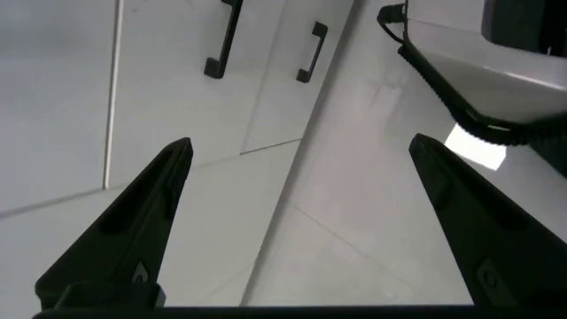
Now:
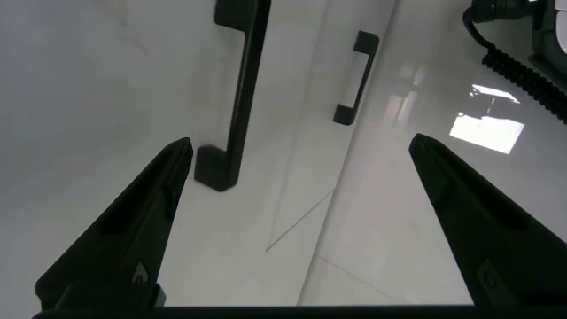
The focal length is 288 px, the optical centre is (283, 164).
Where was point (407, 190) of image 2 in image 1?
[358, 147]
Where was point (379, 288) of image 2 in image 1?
[332, 226]
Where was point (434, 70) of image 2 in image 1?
[382, 58]
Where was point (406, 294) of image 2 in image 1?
[351, 231]
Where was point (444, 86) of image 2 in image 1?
[387, 71]
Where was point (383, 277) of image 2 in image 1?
[335, 217]
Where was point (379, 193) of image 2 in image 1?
[338, 150]
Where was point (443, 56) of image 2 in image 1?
[388, 49]
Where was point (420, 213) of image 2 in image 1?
[365, 167]
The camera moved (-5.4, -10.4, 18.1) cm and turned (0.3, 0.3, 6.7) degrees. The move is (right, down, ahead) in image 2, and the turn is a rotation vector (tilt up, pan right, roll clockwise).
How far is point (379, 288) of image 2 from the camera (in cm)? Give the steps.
In image 1: (332, 226)
Lens distortion: small
With the camera's turn undone = (332, 226) rotated by (-0.3, -0.3, -6.7) degrees = (337, 221)
Disparity in y = 221 - 288 = -67 px
Pixels from centre = 221 - 164 = 57 px
Depth = (focal length * move down - pixels from centre * move ahead) / disparity = (288 * (-10.4) - 57 * 18.1) / (-67) = (-2995.2 - 1031.7) / (-67) = -4026.9 / (-67) = 60.1 cm
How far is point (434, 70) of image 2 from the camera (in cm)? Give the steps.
In image 1: (382, 58)
Lens distortion: small
With the camera's turn undone = (382, 58) rotated by (-0.3, -0.3, -6.7) degrees = (367, 49)
Disparity in x = 367 - 434 = -67 px
Pixels from centre = 367 - 283 = 84 px
Depth = (focal length * move right - pixels from centre * move ahead) / disparity = (288 * (-5.4) - 84 * 18.1) / (-67) = (-1555.2 - 1520.4) / (-67) = -3075.6 / (-67) = 45.9 cm
